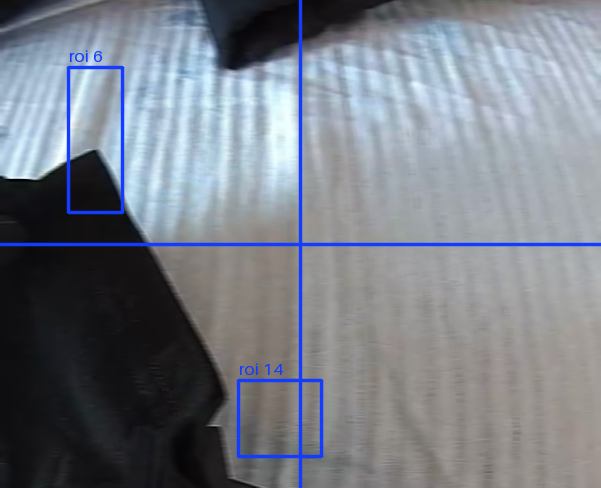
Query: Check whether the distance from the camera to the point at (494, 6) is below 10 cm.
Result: no
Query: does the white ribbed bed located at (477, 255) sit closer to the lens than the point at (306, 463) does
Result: no
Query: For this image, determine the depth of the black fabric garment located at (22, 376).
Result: Roughly 14.0 cm.
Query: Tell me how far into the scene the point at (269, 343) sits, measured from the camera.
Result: About 15.1 cm from the camera.
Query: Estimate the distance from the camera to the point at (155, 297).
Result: It's 15.3 cm away.
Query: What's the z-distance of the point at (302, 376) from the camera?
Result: It's about 14.6 cm away.
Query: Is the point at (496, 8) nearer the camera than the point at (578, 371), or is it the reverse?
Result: The point at (578, 371).
